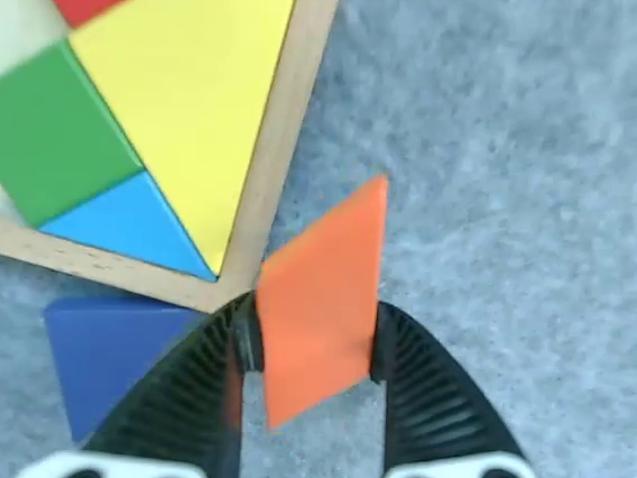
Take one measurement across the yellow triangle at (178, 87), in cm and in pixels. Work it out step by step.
True size ≈ 4.5 cm
Edge pixels: (81, 61), (262, 110)
Size in pixels = √((262 - 81)² + (110 - 61)²) = 188 px
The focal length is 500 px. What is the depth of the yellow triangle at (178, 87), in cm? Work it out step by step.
Depth = focal length × true size / size in pixels = 500 × 4.5 / 188 = 12.0 cm
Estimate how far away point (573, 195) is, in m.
0.14
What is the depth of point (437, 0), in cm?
12.8
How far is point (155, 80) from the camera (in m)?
0.13
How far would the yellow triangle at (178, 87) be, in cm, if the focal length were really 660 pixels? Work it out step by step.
Depth = focal length × true size / size in pixels = 660 × 4.5 / 188 = 15.8 cm
